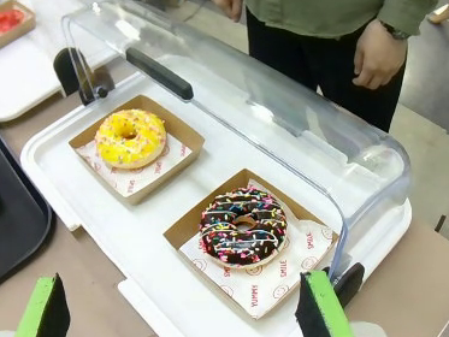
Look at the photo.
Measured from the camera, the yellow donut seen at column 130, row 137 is 58 centimeters away.
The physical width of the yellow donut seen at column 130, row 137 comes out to 9 centimeters.
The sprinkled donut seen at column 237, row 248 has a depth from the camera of 44 centimeters.
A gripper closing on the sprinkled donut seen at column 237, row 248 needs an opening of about 9 centimeters.
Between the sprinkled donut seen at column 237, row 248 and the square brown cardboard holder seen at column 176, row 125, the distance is 21 centimeters.
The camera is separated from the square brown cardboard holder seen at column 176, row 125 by 59 centimeters.
